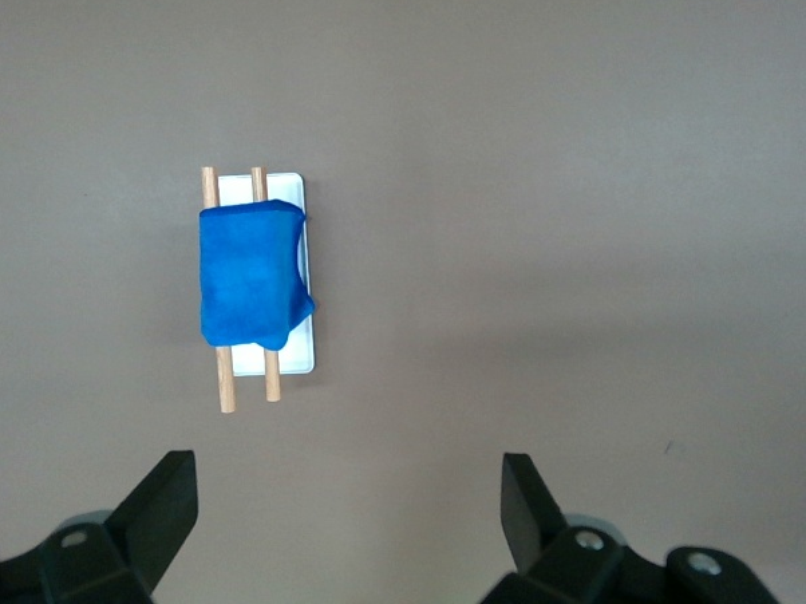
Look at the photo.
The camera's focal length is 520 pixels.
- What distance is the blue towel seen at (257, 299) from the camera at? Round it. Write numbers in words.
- Fifty-one centimetres
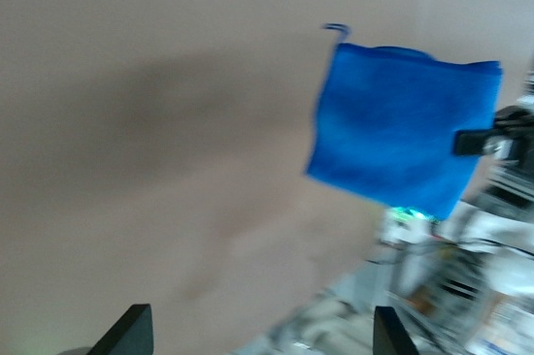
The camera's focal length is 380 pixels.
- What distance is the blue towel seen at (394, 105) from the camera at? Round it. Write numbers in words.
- Thirty-seven centimetres
